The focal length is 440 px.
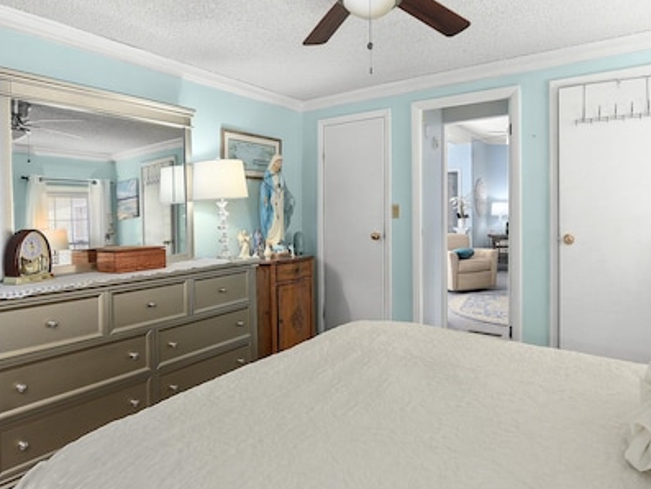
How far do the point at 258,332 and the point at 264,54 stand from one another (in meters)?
2.03

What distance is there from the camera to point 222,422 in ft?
3.91

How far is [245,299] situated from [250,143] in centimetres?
144

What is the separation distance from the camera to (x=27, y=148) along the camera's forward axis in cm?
259

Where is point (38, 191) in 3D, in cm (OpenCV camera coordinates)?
(-159, -31, 264)

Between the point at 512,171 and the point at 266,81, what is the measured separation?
7.02 ft

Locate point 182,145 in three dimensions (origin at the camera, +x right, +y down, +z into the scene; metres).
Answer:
(-1.02, -0.74, 3.32)

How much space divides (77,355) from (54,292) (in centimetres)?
34

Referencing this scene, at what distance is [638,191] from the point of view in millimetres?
2685

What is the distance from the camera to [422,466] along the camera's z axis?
3.08 feet

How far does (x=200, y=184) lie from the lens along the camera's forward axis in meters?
3.33

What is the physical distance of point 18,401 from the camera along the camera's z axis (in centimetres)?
219

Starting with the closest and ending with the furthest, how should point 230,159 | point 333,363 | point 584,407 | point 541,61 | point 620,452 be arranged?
point 620,452 < point 584,407 < point 333,363 < point 541,61 < point 230,159

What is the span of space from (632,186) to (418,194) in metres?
1.57

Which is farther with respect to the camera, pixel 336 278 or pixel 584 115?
pixel 336 278

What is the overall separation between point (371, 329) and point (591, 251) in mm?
1881

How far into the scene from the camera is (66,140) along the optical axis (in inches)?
108

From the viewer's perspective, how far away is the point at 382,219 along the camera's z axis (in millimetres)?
3903

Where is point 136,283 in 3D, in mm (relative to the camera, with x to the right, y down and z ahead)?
(-1041, 213, 2601)

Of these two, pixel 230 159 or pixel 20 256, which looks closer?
pixel 20 256

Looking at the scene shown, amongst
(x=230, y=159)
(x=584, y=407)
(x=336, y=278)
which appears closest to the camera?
(x=584, y=407)

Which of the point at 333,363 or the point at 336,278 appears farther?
the point at 336,278

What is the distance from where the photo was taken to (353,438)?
42.2 inches
